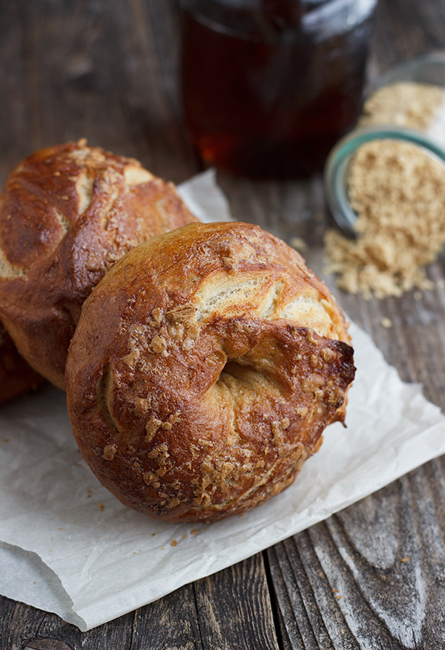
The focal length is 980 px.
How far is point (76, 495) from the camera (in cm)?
37.8
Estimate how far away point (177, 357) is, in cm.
32.7
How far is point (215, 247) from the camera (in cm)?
34.2
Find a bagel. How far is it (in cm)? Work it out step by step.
Location: (206, 372)
Endpoints: (126, 504), (282, 243)
Apparent span = √((282 - 126)² + (504 - 243)²) = 304 px
Real span ≈ 10.5 cm
Depth = focal length × real span / apparent span = 980 × 10.5 / 304 = 33.8 cm
